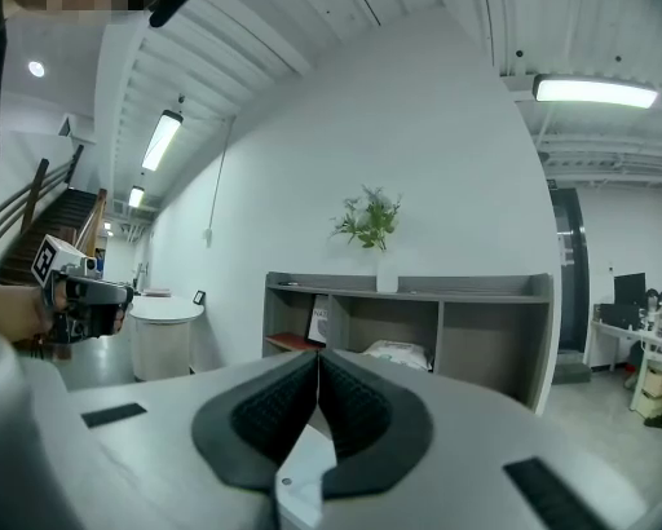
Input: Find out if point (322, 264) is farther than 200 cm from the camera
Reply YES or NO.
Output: NO
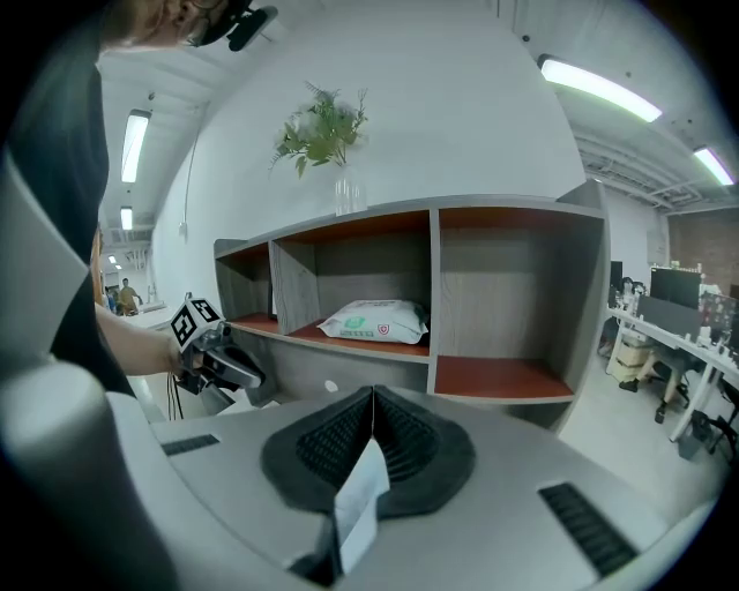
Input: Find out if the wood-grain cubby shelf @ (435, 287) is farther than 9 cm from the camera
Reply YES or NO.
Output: YES
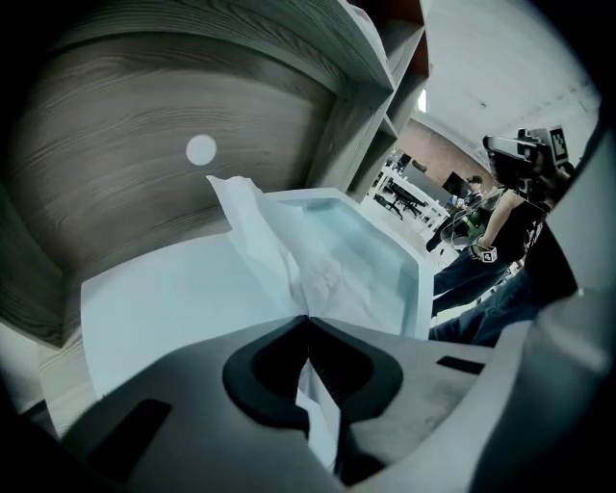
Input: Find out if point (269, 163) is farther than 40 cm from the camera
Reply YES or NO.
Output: NO
